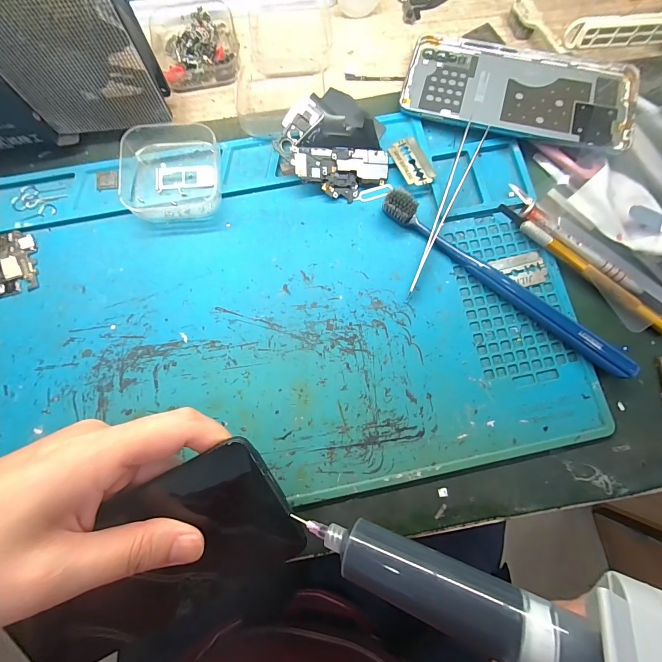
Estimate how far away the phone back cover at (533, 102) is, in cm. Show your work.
Edges: (407, 74), (634, 111)
Physical size across the line of sight ≈ 16.6 cm
Size in pixels = √((634 - 407)² + (111 - 74)²) = 230 px
Focal length ≈ 330 px
Depth = focal length · physical size / size in pixels = 330 · 16.6 / 230 = 23.8 cm
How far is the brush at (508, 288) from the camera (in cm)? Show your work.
Edges: (387, 196), (631, 378)
Physical size across the line of sight ≈ 19.8 cm
Size in pixels = √((631 - 387)² + (378 - 196)²) = 304 px
Depth = focal length · physical size / size in pixels = 330 · 19.8 / 304 = 21.5 cm
